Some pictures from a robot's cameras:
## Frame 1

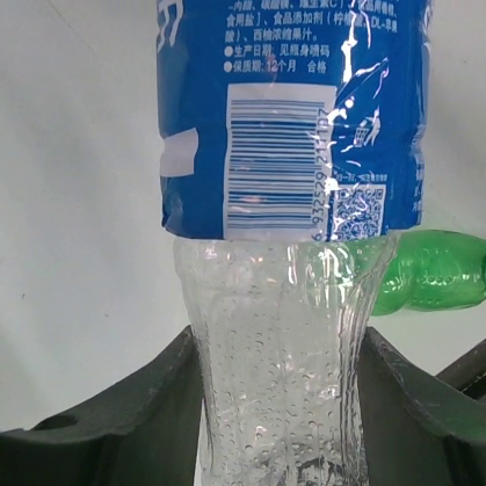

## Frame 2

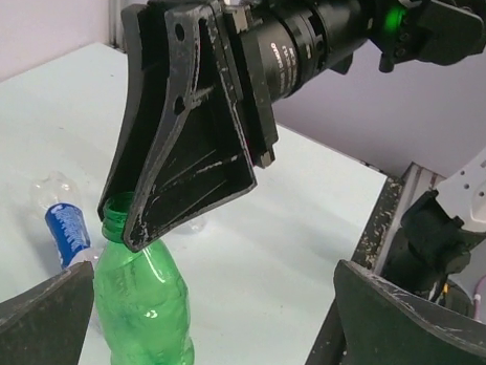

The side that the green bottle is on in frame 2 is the left.
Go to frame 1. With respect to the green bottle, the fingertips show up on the left side of the frame.
